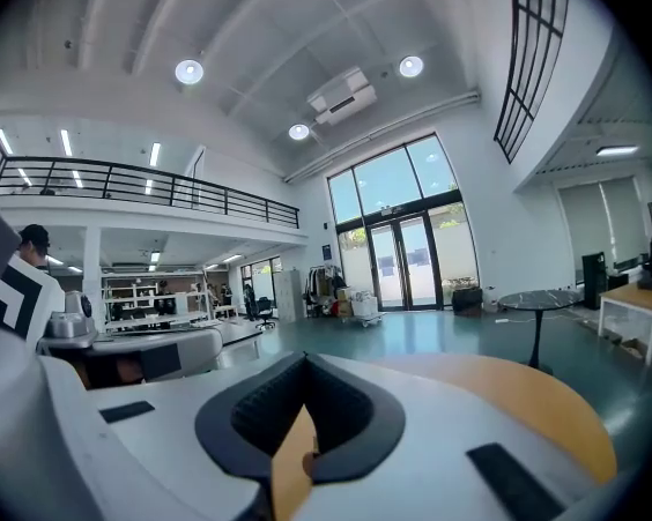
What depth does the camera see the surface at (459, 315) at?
Estimated at 114.4 inches.
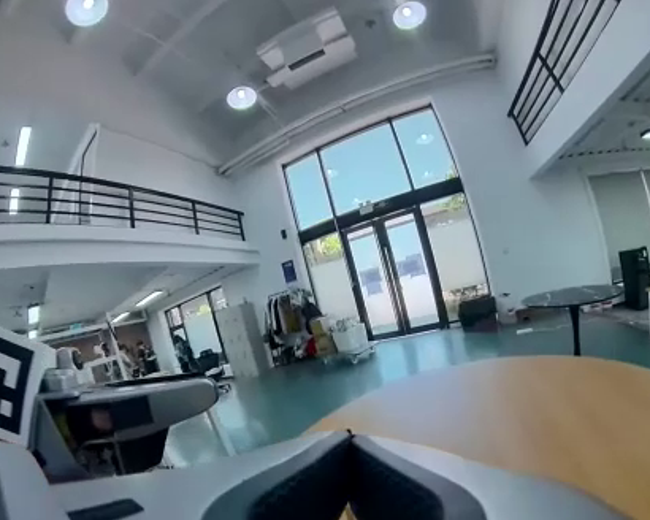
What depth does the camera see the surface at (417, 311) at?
Estimated at 160.1 inches.
